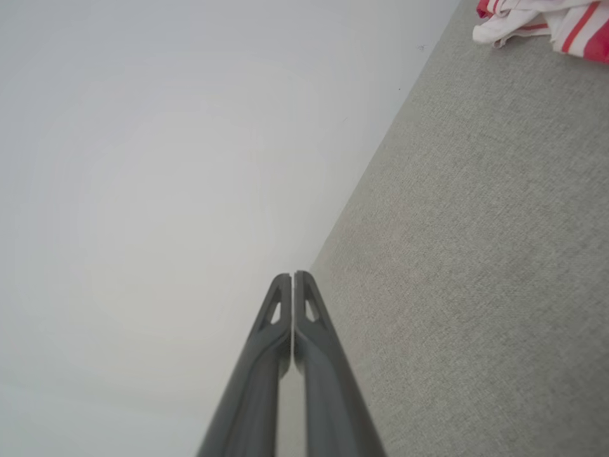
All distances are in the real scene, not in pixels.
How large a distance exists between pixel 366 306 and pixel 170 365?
0.677 m

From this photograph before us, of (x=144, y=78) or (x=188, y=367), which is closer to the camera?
(x=144, y=78)

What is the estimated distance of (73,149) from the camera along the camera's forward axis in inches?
20.68

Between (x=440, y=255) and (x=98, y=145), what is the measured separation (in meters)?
0.580

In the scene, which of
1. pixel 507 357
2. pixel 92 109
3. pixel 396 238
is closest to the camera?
pixel 507 357

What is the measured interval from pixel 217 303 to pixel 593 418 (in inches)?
26.66

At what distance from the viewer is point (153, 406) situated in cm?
80.5

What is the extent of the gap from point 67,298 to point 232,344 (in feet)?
1.247

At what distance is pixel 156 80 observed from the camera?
20.47 inches

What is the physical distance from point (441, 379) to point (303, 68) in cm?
51.5

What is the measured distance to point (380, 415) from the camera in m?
0.214

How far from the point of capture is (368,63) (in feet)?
1.814

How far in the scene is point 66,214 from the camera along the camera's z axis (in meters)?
0.563

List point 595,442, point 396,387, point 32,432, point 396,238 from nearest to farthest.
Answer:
point 595,442 < point 396,387 < point 396,238 < point 32,432

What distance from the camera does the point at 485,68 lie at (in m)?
0.249

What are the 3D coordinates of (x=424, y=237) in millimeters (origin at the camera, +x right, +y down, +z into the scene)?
(89, 7, 238)

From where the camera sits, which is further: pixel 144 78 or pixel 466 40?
pixel 144 78

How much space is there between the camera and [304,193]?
638 millimetres

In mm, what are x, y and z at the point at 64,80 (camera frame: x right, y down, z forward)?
(-377, -233, 480)

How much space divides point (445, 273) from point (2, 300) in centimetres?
83.0

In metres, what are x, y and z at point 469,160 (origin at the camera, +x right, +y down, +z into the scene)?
(0.113, -0.046, 0.226)

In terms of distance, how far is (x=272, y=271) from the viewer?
696 mm

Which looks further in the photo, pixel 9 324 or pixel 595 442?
pixel 9 324
